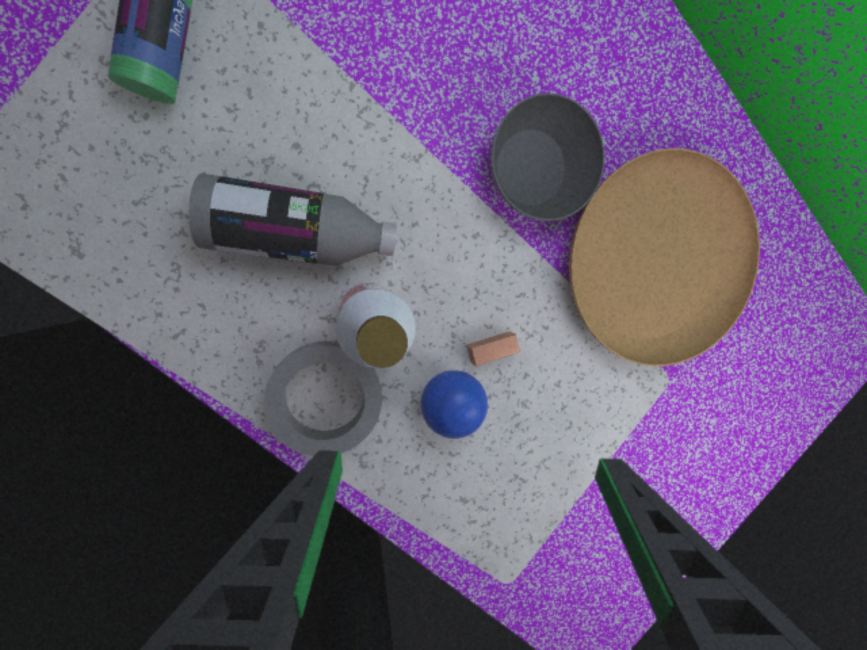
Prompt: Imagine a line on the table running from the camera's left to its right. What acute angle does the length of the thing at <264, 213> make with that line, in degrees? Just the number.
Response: 8

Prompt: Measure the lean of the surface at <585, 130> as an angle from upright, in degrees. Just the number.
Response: 18

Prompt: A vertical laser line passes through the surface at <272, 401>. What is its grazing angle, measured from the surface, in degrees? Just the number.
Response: 90

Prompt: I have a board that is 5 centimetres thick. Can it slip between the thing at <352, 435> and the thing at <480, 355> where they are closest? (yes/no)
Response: Yes

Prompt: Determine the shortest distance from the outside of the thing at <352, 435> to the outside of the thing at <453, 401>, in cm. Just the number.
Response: 4

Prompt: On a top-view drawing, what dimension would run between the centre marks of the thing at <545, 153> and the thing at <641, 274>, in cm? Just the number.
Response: 18

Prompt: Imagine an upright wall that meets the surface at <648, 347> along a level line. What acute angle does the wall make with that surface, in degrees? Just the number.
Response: 60

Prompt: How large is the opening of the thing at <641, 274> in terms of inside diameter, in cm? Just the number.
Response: 23

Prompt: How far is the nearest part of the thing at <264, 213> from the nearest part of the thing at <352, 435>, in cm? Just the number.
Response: 7

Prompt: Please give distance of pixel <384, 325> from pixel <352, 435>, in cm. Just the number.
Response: 20

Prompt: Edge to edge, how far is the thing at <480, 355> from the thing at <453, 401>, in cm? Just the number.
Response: 1

